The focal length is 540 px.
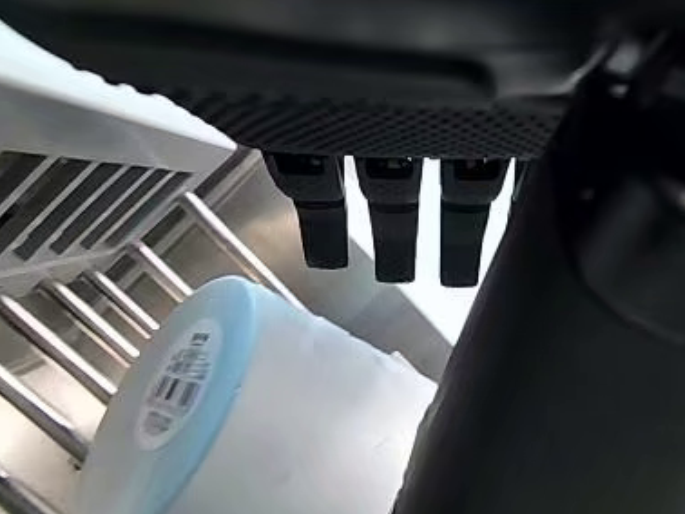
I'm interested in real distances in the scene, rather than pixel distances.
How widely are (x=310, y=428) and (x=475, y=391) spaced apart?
0.062 metres

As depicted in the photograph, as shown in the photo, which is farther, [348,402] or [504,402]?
[348,402]

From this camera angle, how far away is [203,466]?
0.357ft

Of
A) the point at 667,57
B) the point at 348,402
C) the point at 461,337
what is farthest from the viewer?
the point at 348,402

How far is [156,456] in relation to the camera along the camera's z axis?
0.121 meters

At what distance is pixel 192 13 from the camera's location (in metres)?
0.051

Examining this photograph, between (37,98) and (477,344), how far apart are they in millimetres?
118

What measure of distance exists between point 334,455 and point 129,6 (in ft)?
0.294

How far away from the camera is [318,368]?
11.9 cm

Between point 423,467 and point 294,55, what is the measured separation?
50mm

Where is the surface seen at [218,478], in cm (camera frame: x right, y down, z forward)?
(-2.4, 4.4, 10.9)

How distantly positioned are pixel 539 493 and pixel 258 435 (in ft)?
0.223

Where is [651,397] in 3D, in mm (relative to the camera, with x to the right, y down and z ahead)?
(30, 14, 48)

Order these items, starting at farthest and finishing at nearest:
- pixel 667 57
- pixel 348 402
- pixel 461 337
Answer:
pixel 348 402, pixel 461 337, pixel 667 57

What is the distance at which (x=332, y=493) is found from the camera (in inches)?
4.43

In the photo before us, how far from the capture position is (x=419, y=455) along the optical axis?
70 millimetres

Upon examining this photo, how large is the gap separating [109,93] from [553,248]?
143mm

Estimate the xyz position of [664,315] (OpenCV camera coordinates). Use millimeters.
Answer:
(29, 5, 45)

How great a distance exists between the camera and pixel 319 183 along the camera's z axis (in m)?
0.132

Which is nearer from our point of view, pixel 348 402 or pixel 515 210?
pixel 515 210

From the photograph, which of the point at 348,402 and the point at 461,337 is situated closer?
the point at 461,337

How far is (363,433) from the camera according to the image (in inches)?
4.61

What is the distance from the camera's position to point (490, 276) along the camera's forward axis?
0.196 ft
